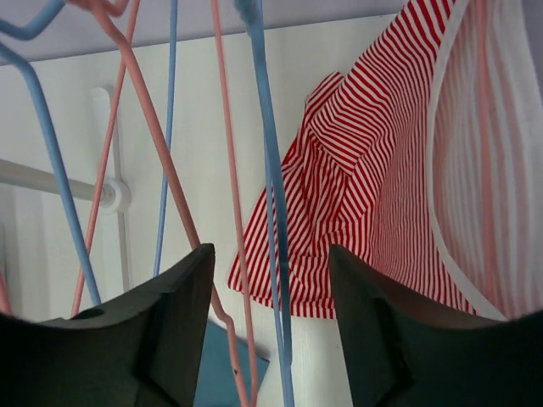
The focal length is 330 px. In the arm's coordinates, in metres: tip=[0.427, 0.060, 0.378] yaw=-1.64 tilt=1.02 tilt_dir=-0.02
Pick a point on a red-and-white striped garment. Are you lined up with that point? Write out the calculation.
Red-and-white striped garment: at (355, 175)
Going straight down, the gripper lands at: (296, 254)
Gap right in the image ≈ 0.087 m
Gap up in the image ≈ 0.110 m
Image right, in the arm's axes = (cos(yaw), sin(yaw)) = (cos(-1.64), sin(-1.64)) = (-0.069, -0.998)
Image up, in the arm's axes = (-sin(yaw), cos(yaw)) = (0.998, -0.069)
Move = gap right × image right + gap up × image up = 0.087 × (-0.069, -0.998) + 0.110 × (0.998, -0.069) = (0.104, -0.094) m
New position = tip + move = (0.427, 0.060) + (0.104, -0.094) = (0.531, -0.034) m
Distance to move = √(0.104² + (-0.094)²) = 0.140 m
Lined up (within 0.02 m)? 0.140 ≥ 0.02, so no
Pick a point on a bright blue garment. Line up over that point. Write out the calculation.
Bright blue garment: at (215, 389)
Going straight down, the gripper lands at: (296, 254)
Gap right in the image ≈ -0.123 m
Gap up in the image ≈ -0.196 m
Image right, in the arm's axes = (cos(yaw), sin(yaw)) = (cos(-1.64), sin(-1.64)) = (-0.069, -0.998)
Image up, in the arm's axes = (-sin(yaw), cos(yaw)) = (0.998, -0.069)
Move = gap right × image right + gap up × image up = -0.123 × (-0.069, -0.998) + (-0.196) × (0.998, -0.069) = (-0.187, 0.136) m
New position = tip + move = (0.427, 0.060) + (-0.187, 0.136) = (0.240, 0.196) m
Distance to move = √((-0.187)² + 0.136²) = 0.231 m
Lined up before the move (within 0.02 m)? 0.231 ≥ 0.02, so no
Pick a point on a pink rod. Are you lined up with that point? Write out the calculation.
Pink rod: at (255, 390)
Going straight down, the gripper lands at: (296, 254)
Gap right in the image ≈ -0.064 m
Gap up in the image ≈ -0.196 m
Image right, in the arm's axes = (cos(yaw), sin(yaw)) = (cos(-1.64), sin(-1.64)) = (-0.069, -0.998)
Image up, in the arm's axes = (-sin(yaw), cos(yaw)) = (0.998, -0.069)
Move = gap right × image right + gap up × image up = -0.064 × (-0.069, -0.998) + (-0.196) × (0.998, -0.069) = (-0.191, 0.077) m
New position = tip + move = (0.427, 0.060) + (-0.191, 0.077) = (0.236, 0.137) m
Distance to move = √((-0.191)² + 0.077²) = 0.206 m
Lined up (within 0.02 m)? 0.206 ≥ 0.02, so no
